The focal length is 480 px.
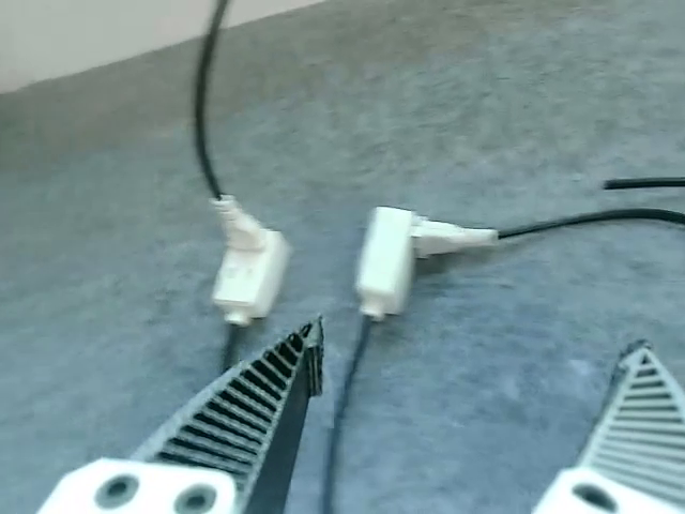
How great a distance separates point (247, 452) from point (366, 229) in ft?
0.665

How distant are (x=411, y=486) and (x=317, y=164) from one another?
202 millimetres

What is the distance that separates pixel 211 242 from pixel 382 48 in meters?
0.194

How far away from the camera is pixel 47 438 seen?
0.274 meters

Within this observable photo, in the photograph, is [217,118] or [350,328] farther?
[217,118]

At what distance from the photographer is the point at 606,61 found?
0.960 ft

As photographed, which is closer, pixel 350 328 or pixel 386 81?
pixel 350 328

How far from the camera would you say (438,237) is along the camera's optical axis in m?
0.242

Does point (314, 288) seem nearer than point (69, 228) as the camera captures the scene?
Yes

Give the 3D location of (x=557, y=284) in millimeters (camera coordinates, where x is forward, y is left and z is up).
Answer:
(230, -103, -12)

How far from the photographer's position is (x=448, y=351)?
0.752ft

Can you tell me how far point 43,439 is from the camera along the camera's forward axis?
0.902 feet

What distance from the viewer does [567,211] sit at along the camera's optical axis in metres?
0.248

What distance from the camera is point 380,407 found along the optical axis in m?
0.225

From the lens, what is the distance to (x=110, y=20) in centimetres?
44.4

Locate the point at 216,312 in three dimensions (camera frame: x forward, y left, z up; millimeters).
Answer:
(283, 72, -30)

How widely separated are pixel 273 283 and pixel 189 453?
0.614 feet

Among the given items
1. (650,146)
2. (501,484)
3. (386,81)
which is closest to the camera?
(501,484)

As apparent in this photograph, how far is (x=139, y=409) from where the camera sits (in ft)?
0.872

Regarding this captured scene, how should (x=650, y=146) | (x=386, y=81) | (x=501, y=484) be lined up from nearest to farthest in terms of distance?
(x=501, y=484) → (x=650, y=146) → (x=386, y=81)

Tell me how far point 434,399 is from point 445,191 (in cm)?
12.0

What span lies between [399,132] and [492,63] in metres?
0.078

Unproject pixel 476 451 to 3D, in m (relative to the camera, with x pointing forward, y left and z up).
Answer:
(0.204, -0.057, -0.080)
